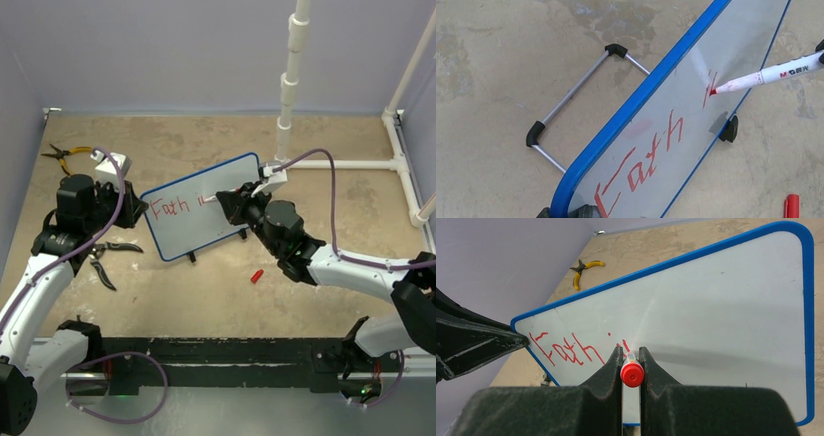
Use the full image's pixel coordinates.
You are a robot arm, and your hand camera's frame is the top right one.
<question>if the hand moves 4.4 centimeters straight ahead, does it still fall short of the white marker at (x=770, y=74)</question>
<answer>Yes.</answer>
<question>State the lateral offset of the white marker at (x=770, y=74) with respect to the gripper tips. (Unit: centimetres) A rough figure will do.</question>
<answer>Right by 12 centimeters.</answer>
